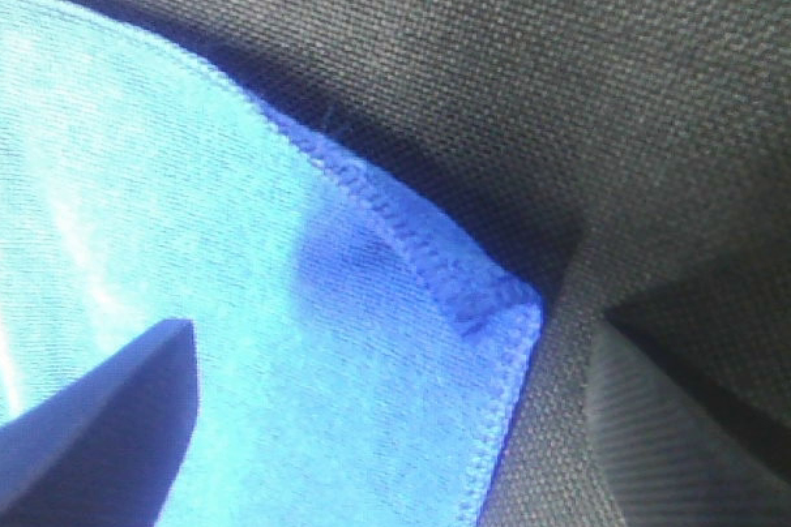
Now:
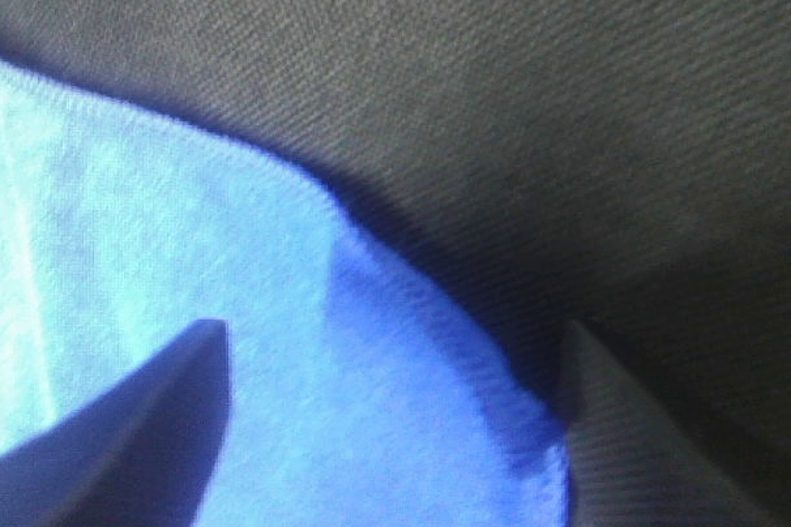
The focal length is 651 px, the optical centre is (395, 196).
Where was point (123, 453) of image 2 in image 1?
on the gripper
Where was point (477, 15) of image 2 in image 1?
out of view
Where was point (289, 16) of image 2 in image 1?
out of view
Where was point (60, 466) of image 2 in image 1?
on the gripper
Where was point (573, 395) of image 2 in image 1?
on the gripper
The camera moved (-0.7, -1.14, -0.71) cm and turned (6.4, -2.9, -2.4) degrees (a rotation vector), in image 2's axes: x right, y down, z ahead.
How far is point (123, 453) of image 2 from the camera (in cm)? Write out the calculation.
In image 1: it moves with the camera, so can't triangulate
Estimated depth ≈ 7.5 cm
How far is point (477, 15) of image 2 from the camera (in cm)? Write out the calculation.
In image 1: out of view, so can't triangulate
Estimated depth ≈ 10.8 cm
